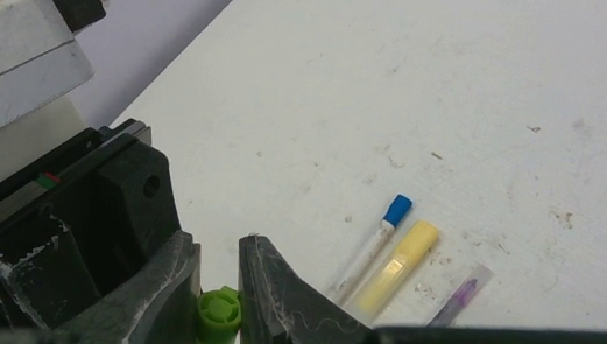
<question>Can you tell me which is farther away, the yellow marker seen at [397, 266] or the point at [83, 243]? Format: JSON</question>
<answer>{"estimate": "yellow marker seen at [397, 266]"}</answer>
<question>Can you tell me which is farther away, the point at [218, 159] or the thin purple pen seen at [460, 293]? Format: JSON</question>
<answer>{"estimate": "point at [218, 159]"}</answer>
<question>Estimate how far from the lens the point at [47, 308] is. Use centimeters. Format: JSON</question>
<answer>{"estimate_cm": 13.1}</answer>
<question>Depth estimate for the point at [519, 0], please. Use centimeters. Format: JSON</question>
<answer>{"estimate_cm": 60.8}</answer>
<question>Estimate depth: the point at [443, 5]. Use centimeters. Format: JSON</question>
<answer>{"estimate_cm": 63.4}</answer>
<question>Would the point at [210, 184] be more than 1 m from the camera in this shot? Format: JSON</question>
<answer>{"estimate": false}</answer>
